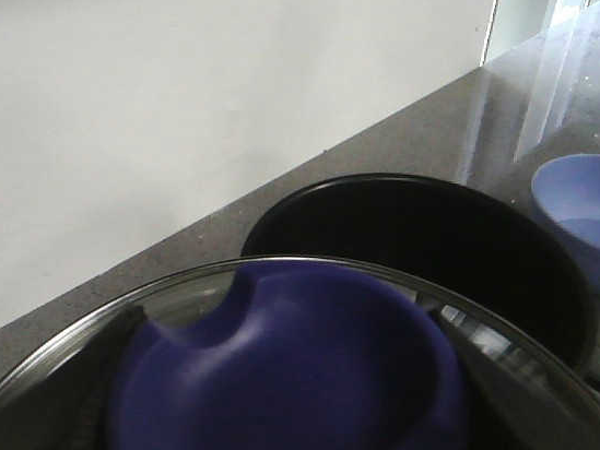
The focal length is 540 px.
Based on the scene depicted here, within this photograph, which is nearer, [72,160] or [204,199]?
[72,160]

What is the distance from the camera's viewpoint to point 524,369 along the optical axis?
9.1cm

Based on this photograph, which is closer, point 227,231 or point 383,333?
point 383,333

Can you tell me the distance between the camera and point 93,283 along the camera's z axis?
468 millimetres

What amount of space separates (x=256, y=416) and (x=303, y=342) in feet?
0.05

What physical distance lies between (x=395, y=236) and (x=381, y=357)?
272mm

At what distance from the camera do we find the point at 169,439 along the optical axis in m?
0.09

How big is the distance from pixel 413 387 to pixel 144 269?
1.368 ft

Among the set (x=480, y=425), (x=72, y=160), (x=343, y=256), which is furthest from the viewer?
(x=72, y=160)

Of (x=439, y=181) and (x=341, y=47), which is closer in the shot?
(x=439, y=181)

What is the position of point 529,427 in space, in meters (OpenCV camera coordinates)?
(0.033, 0.029, 0.081)

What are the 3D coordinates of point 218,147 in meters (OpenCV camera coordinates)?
(-0.079, -0.074, 0.511)

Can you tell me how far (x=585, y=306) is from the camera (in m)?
0.25

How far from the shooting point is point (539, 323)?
29.6 centimetres

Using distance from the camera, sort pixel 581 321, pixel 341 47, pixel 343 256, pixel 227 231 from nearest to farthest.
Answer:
pixel 581 321 < pixel 343 256 < pixel 227 231 < pixel 341 47

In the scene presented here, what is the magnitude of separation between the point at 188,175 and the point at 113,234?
0.282ft

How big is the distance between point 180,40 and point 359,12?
228 millimetres

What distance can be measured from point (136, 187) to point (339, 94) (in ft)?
0.88

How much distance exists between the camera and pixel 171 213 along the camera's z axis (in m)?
0.51

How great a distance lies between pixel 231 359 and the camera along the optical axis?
0.10 meters

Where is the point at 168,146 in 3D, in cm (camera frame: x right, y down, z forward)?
(-11.5, -6.9, 46.7)

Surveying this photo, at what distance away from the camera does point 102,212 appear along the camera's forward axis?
44.8 cm

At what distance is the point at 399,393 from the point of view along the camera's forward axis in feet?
0.32
